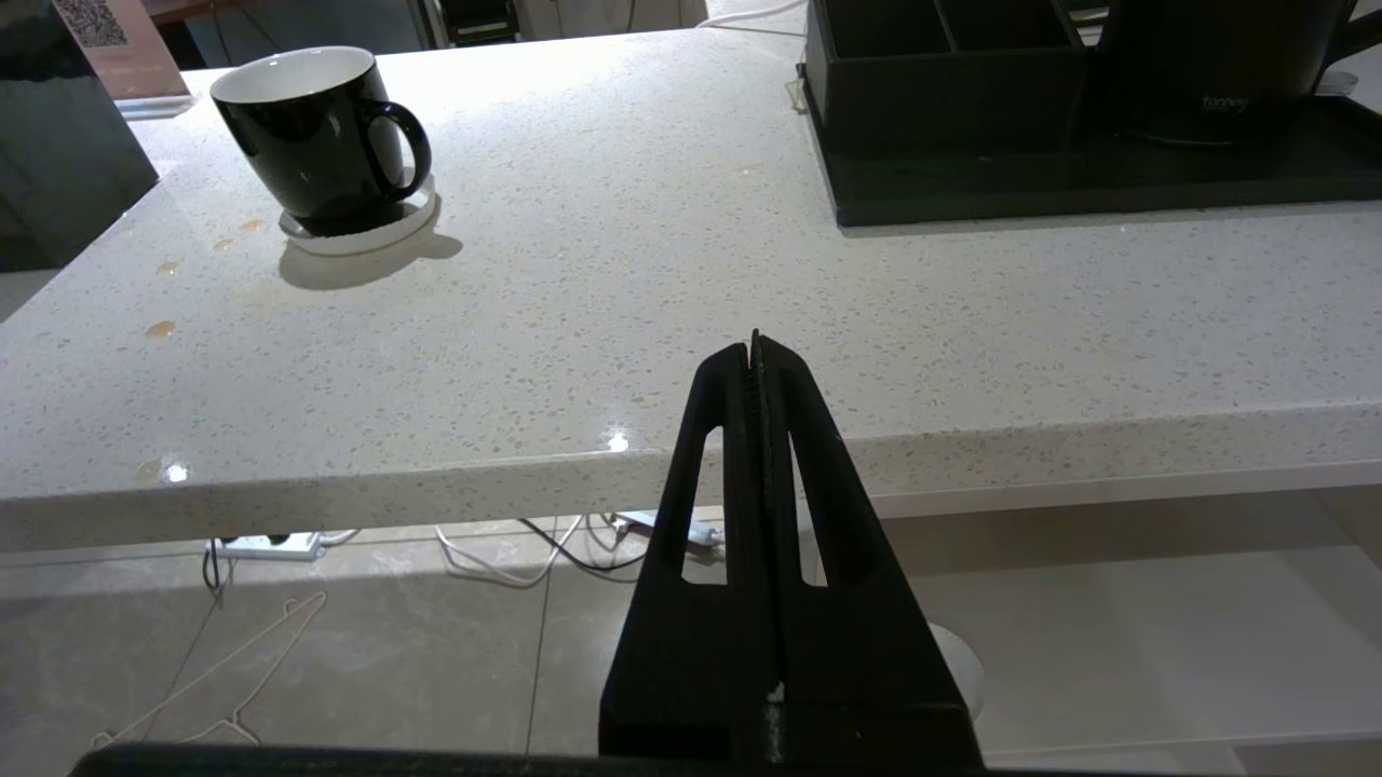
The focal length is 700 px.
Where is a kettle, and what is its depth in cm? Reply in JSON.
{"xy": [1206, 68], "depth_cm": 43.1}
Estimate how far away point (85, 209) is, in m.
0.468
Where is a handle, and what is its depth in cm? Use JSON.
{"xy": [391, 111], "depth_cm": 40.0}
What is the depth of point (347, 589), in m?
1.227
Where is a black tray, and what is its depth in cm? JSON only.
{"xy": [1326, 131], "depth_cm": 46.1}
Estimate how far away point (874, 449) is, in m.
0.292
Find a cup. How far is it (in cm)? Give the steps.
Position in the image: (305, 104)
Endpoints: (261, 179), (385, 94)
Span in pixels = √((385 - 261)² + (179 - 94)²) = 150 px
True span ≈ 8.5 cm
Depth = focal length · true span / span in pixels = 700 · 8.5 / 150 = 39.7 cm
